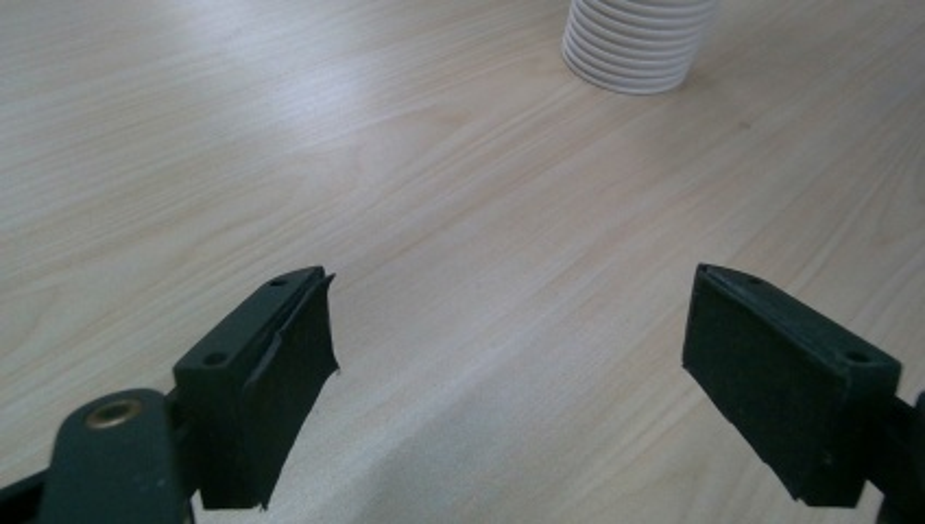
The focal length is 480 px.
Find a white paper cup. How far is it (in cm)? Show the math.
Position in the image: (631, 40)
Edges: (563, 46), (697, 46)
Size in pixels = 697 - 563 = 134 px
Actual size ≈ 6.8 cm
Depth = focal length * actual size / size in pixels = 480 * 6.8 / 134 = 24.4 cm
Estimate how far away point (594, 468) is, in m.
0.14
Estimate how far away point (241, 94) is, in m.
0.24
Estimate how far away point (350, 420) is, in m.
0.15
